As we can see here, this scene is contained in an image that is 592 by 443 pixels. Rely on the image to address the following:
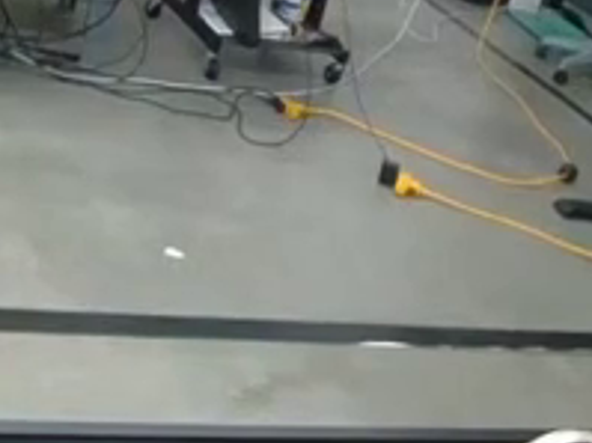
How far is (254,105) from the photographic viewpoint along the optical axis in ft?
9.643

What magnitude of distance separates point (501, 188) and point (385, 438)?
257.7 centimetres

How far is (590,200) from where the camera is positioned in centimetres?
298.9

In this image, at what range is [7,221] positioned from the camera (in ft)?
6.561

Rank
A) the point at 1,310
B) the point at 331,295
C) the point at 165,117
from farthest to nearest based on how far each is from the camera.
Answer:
1. the point at 165,117
2. the point at 331,295
3. the point at 1,310

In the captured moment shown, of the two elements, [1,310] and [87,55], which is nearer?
[1,310]

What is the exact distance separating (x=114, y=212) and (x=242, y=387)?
605 mm

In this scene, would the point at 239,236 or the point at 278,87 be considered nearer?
the point at 239,236

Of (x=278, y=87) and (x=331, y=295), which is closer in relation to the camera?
(x=331, y=295)

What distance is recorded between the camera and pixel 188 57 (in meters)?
3.182

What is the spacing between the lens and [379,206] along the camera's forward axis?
2.549 meters

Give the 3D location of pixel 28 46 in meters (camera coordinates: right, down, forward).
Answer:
(-0.817, -0.533, 2.851)

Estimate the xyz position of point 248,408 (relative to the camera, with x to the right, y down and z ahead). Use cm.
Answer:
(-8.5, 31.5, 168.5)

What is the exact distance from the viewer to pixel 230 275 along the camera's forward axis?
205.1cm

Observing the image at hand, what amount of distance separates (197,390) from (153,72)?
1514 mm

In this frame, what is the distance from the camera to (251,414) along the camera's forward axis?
1.680 m

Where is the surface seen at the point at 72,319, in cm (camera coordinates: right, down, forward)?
(-40.9, 17.6, 176.5)

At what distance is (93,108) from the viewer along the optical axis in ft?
8.543

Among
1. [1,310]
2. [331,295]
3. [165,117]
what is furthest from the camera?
[165,117]

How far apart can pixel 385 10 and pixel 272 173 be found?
198.0cm

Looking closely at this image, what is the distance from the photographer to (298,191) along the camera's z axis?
2.491 metres

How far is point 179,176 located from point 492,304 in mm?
804

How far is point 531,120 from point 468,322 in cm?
156.9
